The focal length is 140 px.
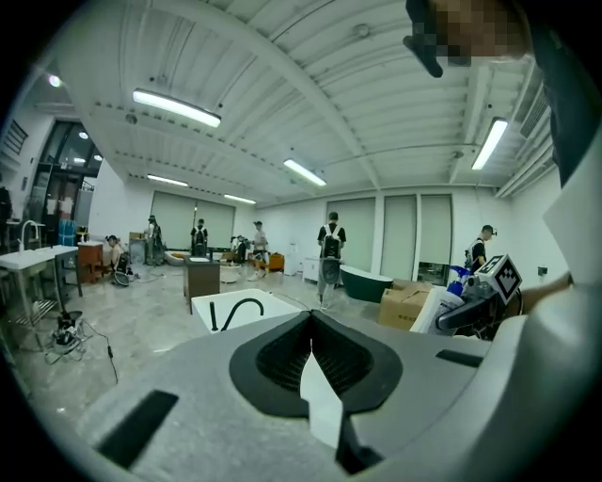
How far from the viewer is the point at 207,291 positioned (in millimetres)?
1746

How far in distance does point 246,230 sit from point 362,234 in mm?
4684

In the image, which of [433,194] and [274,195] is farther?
[274,195]

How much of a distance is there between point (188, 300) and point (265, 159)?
2930 mm

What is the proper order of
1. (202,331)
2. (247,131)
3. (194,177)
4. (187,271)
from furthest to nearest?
(194,177) → (247,131) → (187,271) → (202,331)

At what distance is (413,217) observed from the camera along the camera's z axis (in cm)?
284.8

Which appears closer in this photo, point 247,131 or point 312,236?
point 247,131

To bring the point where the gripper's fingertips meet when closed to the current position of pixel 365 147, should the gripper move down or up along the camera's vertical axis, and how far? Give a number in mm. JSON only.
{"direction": "up", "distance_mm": 1650}

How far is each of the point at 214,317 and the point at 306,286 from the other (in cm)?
296.6

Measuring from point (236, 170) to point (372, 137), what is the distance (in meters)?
3.111

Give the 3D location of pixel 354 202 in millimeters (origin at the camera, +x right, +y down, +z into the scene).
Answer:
(1379, -1068, 3763)

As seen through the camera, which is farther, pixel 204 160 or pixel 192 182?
pixel 192 182

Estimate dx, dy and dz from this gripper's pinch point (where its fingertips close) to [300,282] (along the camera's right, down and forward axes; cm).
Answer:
(-11.9, 110.0, 371.6)

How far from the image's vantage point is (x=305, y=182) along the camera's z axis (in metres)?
3.719

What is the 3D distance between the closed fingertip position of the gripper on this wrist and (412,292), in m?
2.305

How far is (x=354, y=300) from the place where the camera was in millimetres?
2782

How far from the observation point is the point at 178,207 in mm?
4195

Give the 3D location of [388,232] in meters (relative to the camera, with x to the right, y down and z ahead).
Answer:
(2.086, -0.226, 3.213)

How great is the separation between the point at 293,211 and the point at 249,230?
236.0 centimetres

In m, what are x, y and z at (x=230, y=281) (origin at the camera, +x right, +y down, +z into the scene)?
(-1.777, 0.986, 3.138)

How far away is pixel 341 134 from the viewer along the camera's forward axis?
5.306 feet

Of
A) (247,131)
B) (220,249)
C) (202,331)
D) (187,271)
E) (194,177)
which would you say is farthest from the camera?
(220,249)

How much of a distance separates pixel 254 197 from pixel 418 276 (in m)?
5.577

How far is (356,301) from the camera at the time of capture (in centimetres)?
273.7

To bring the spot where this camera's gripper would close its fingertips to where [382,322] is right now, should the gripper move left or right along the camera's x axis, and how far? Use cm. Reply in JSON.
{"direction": "right", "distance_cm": 116.5}

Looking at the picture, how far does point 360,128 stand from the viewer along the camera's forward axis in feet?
5.414

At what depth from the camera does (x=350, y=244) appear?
12.467 feet
